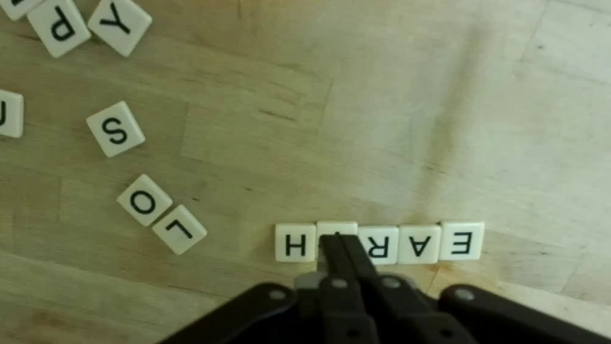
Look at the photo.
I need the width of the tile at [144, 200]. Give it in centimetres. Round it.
2

